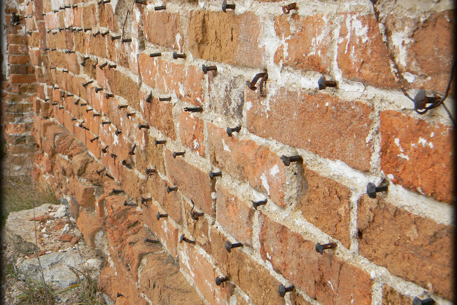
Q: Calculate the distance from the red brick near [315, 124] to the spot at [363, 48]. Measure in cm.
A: 14.3 centimetres
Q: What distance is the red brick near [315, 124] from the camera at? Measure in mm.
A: 911 millimetres
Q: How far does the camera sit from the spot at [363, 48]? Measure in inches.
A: 32.2 inches
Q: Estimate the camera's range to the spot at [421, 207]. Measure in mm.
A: 766 millimetres
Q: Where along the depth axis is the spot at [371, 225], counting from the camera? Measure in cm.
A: 83.6 centimetres
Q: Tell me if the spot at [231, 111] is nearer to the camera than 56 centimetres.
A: no
